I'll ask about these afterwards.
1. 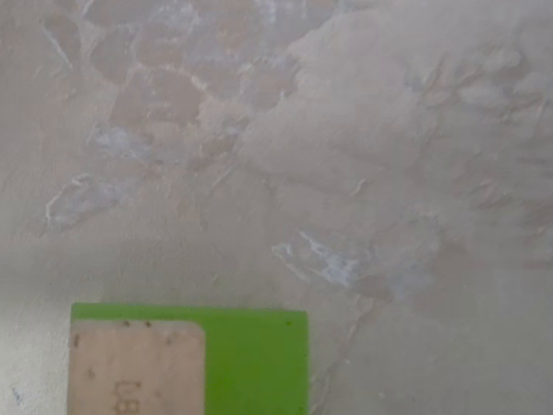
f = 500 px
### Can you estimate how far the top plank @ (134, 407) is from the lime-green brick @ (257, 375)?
about 1.8 in

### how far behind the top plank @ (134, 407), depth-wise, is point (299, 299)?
about 3.0 in

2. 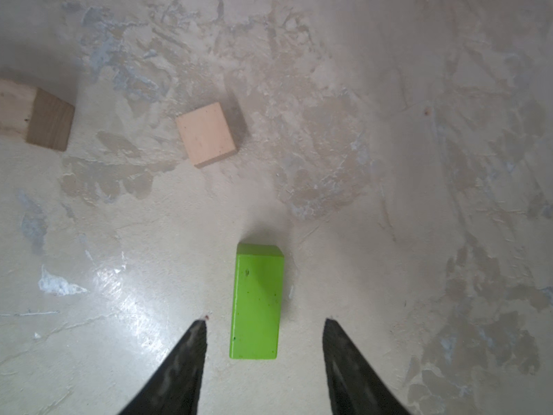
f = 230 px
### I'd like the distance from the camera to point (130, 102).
about 6.0 in

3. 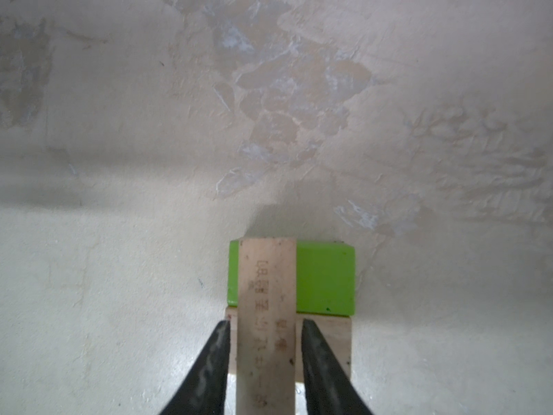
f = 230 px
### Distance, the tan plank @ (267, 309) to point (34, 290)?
about 6.8 in

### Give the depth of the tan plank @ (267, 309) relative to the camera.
about 3.7 in

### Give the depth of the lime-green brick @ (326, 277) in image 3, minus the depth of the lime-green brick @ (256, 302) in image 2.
-1.3 in

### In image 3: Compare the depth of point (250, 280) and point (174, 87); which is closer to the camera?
point (250, 280)

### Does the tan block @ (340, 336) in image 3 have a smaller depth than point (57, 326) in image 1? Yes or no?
yes

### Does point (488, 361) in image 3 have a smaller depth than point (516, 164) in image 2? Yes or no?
yes

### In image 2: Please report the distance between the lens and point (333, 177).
about 6.9 in

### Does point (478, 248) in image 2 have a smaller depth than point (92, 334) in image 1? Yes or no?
no

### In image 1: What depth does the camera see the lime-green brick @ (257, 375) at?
about 4.9 in

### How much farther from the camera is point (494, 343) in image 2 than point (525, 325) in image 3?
3.0 in

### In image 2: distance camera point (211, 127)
about 5.6 in

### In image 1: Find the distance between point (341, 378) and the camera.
about 6.1 in

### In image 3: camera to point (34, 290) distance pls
about 6.1 in

